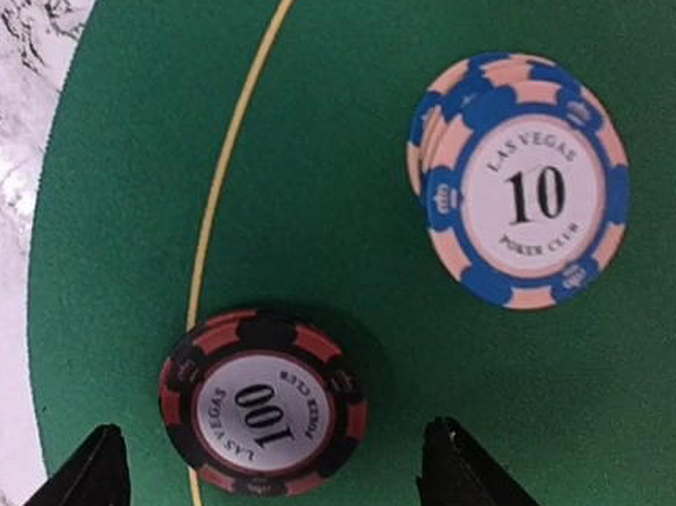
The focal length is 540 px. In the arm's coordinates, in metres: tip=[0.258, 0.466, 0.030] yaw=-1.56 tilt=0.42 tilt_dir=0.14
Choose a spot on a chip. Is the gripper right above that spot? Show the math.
Chip: pixel (263, 407)
Spot straight below the gripper: (278, 443)
Error right in the image ≈ -0.002 m
Error up in the image ≈ 0.008 m
Image right, in the arm's axes = (cos(yaw), sin(yaw)) = (cos(-1.56), sin(-1.56)) = (0.011, -1.000)
Image up, in the arm's axes = (-sin(yaw), cos(yaw)) = (1.000, 0.011)
Move = error right × image right + error up × image up = -0.002 × (0.011, -1.000) + 0.008 × (1.000, 0.011) = (0.008, 0.002) m
Goal = tip + move = (0.258, 0.466) + (0.008, 0.002) = (0.266, 0.468) m
Distance to move = √(0.008² + 0.002²) = 0.008 m
Lined up (within 0.02 m)? 0.008 < 0.02, so yes
